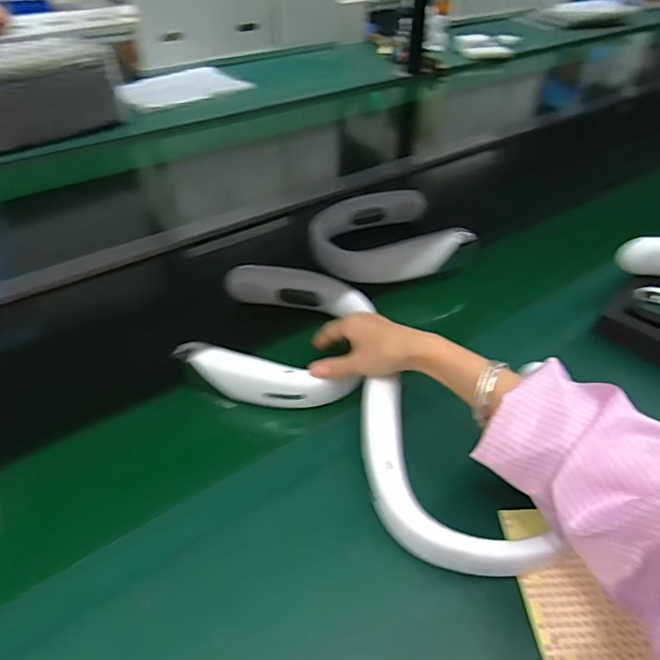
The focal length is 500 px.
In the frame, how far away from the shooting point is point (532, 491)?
0.356 metres

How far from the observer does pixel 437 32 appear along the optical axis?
5.297 ft

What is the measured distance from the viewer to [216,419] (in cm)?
56.0

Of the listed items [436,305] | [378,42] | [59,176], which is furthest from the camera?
[378,42]

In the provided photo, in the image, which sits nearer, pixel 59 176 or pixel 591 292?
pixel 591 292

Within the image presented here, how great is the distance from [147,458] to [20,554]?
0.134 m

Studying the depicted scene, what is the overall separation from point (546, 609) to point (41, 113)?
1.186m

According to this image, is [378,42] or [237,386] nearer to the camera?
[237,386]

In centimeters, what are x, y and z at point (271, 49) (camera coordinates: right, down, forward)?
(-18.1, -86.4, 153.5)

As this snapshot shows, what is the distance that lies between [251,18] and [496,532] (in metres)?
1.558

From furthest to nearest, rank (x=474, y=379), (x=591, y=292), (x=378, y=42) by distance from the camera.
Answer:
1. (x=378, y=42)
2. (x=591, y=292)
3. (x=474, y=379)

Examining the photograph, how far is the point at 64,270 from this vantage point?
1.028m

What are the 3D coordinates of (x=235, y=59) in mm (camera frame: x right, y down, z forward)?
(-280, -798, 1472)

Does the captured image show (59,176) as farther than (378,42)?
No

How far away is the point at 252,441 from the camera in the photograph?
0.557 meters

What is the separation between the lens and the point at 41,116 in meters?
1.022

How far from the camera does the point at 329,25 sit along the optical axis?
5.211ft

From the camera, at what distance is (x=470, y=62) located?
156.0 centimetres

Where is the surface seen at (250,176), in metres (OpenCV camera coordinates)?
(-0.294, -0.563, 1.835)

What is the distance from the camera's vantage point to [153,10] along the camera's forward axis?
1.340 m

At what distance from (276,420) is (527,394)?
29.0 cm

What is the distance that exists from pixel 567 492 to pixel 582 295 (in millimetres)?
376

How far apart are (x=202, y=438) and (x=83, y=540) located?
14.5 centimetres
